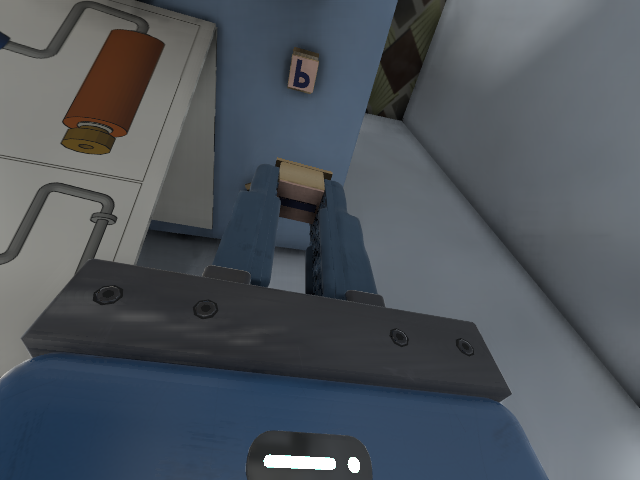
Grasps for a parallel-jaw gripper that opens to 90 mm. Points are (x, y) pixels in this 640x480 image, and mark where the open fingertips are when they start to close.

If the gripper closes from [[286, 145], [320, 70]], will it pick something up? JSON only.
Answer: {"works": false, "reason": "finger_hits_object"}

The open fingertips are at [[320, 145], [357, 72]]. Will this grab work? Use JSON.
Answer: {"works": false, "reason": "misses"}

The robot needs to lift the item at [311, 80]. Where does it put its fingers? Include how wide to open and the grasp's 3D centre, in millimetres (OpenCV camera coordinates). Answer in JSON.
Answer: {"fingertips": [[276, 63], [328, 76]], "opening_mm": 42, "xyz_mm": [-14, -135, 232]}

